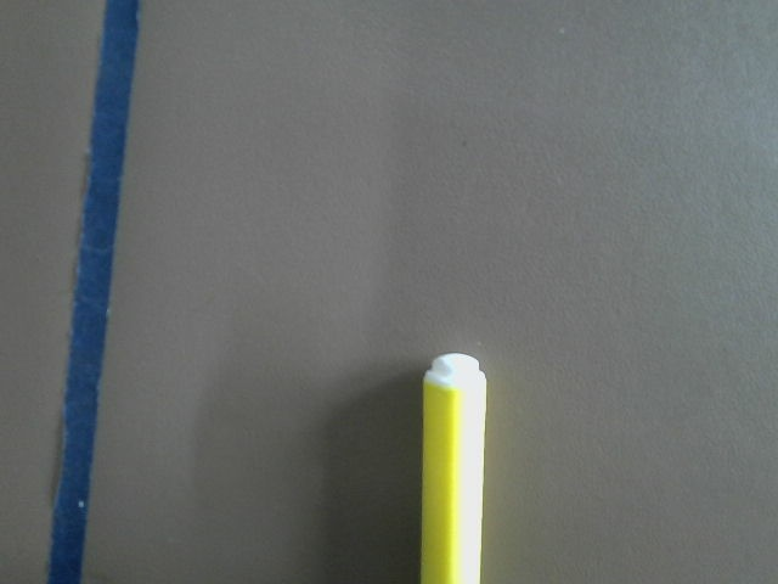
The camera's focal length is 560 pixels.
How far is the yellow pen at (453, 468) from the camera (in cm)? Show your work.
Real span ~ 1.6 cm
Edges: (422, 468), (483, 469)
Span in the image = sqrt((483 - 422)**2 + (469 - 468)**2) = 61 px
Depth = focal length * real span / span in the image = 560 * 1.6 / 61 = 14.7 cm
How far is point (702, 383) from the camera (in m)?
0.15
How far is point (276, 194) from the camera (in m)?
0.15
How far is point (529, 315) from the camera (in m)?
0.15
